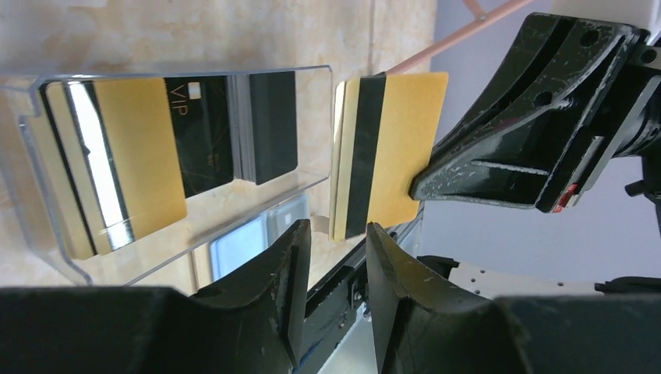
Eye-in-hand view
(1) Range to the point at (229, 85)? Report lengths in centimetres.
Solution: Roughly 25.1 centimetres from the viewpoint.
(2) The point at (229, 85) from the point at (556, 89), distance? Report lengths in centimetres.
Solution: Best guess: 21.0 centimetres.
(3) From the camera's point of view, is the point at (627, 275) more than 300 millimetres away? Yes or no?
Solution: Yes.
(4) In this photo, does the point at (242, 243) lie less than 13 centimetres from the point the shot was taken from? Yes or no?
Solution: No.
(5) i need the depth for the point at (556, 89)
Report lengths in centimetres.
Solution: Somewhere near 16.5 centimetres.
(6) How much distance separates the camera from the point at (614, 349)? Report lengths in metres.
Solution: I'd say 0.029 metres.
